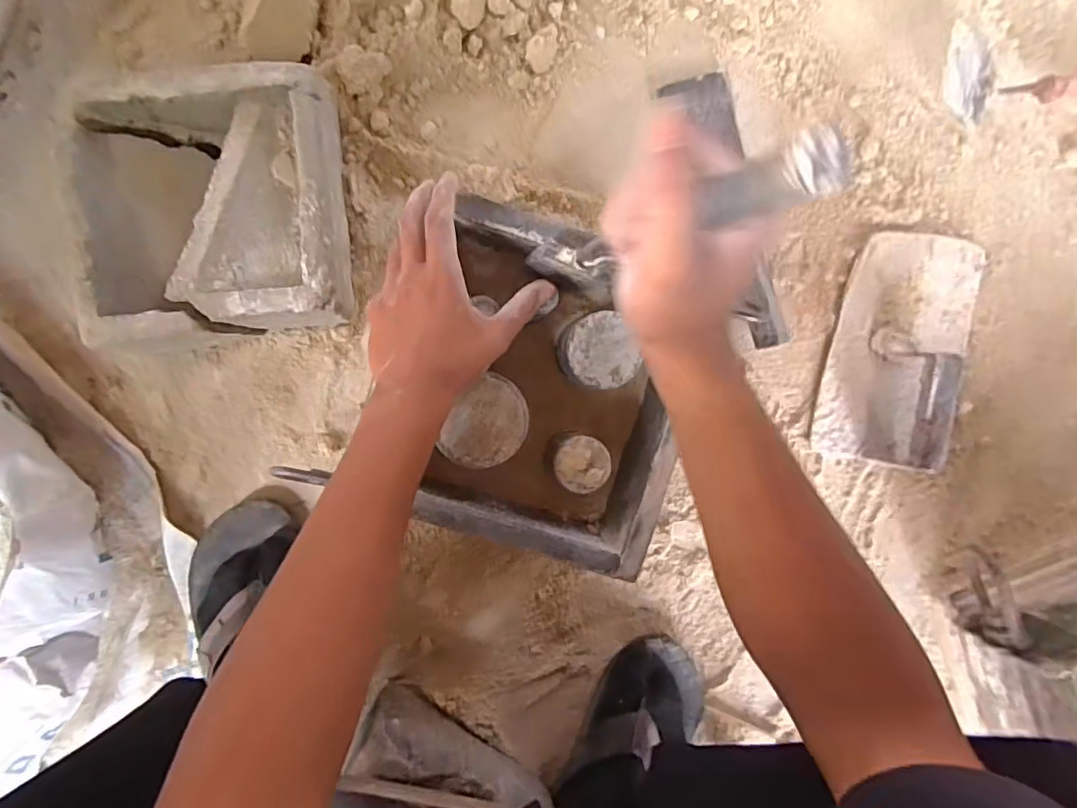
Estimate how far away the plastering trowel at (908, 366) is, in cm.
52.1
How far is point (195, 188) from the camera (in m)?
0.416
